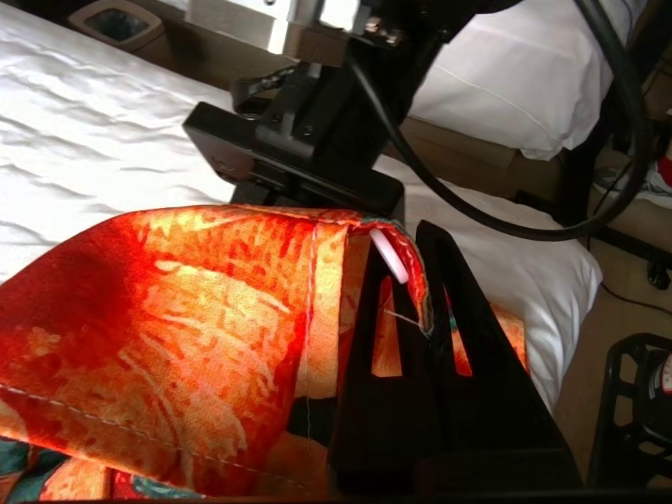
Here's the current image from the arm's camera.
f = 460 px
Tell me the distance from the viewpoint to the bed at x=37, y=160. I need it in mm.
609 mm
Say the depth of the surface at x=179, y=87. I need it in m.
0.698 m
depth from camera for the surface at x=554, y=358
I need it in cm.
49.7 cm
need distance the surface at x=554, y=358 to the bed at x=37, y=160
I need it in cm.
67.1 cm
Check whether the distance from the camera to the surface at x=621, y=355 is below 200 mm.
no
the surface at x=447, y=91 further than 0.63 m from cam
yes
